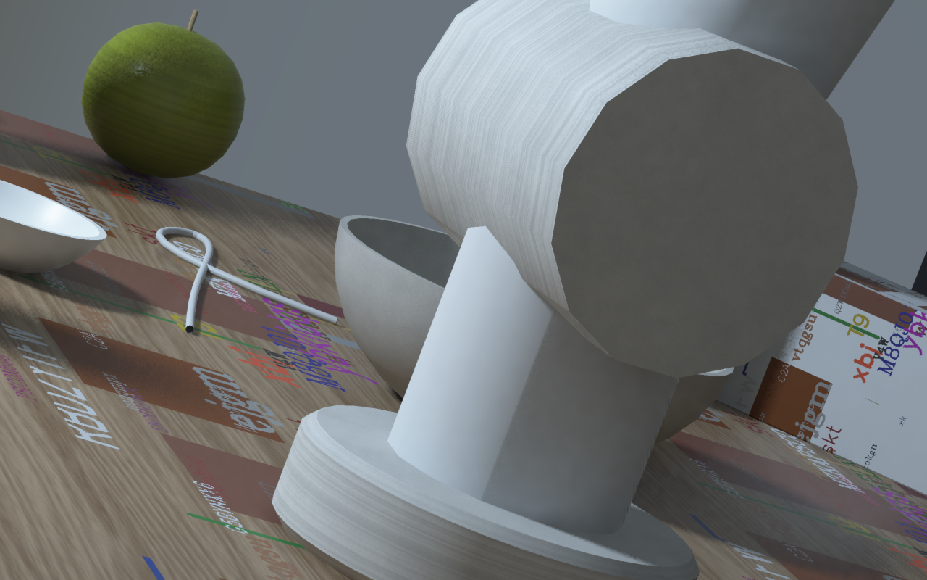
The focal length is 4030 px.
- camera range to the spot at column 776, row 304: 1.26 m
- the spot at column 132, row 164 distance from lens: 1.87 m
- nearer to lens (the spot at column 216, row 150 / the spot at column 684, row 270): The spot at column 684, row 270
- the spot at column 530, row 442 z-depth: 1.27 m
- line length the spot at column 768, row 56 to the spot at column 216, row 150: 0.66 m
